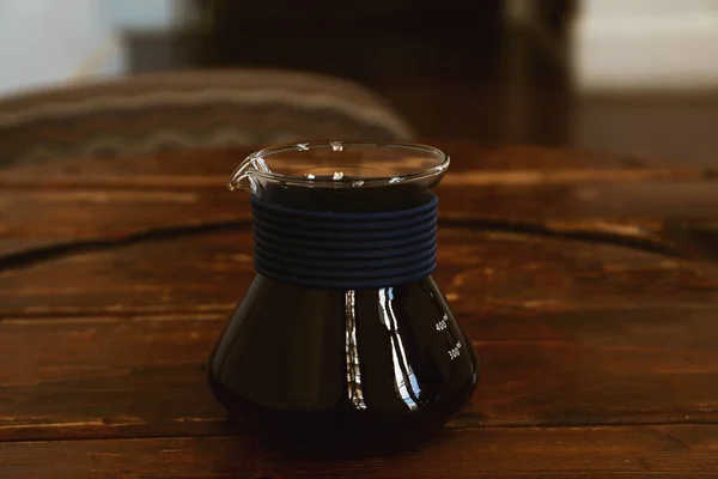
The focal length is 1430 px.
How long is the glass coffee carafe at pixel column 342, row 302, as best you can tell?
I'd guess 5.1 inches.
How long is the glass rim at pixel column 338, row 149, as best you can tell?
I'd guess 3.7 inches.
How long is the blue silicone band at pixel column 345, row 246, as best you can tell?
I'd guess 3.0 inches.
